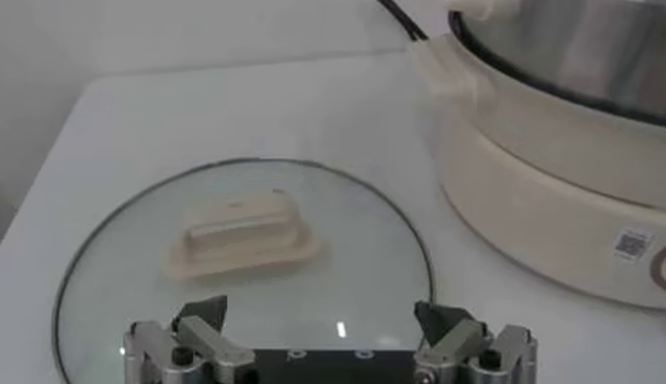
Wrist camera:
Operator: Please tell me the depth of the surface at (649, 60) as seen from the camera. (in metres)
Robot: 0.251 metres
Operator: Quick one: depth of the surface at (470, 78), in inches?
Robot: 12.8 inches
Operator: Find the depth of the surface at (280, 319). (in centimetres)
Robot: 32.9 centimetres
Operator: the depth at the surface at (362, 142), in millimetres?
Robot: 497 millimetres
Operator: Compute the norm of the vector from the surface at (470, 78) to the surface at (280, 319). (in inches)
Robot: 8.3 inches
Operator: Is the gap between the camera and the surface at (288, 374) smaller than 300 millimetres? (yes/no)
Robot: yes
